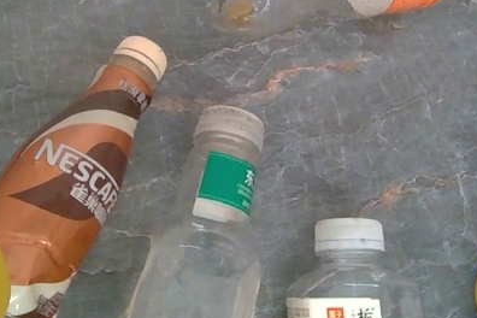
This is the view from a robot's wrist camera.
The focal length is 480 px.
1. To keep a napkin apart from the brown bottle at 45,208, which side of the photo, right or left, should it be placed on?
Right
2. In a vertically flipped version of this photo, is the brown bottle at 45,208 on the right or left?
Left
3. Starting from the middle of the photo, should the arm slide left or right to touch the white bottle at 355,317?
Right
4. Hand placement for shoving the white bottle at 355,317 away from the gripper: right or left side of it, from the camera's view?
Left
